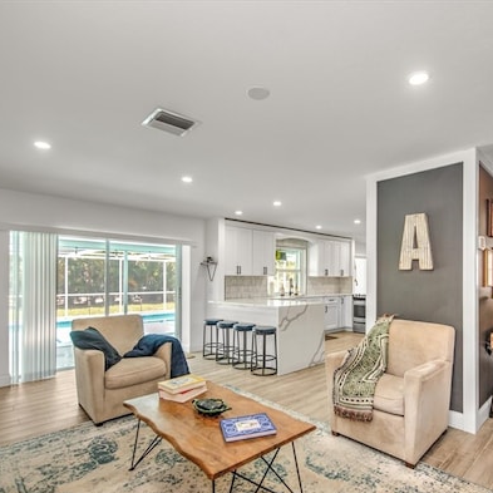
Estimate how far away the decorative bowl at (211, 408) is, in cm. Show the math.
Opposite edges: (193, 407), (229, 407)
Actual size ≈ 23.8 cm
Size in pixels = 229 - 193 = 36 px
Focal length ≈ 340 px
Distance from the camera = focal length · actual size / size in pixels = 340 · 23.8 / 36 = 224.8 cm
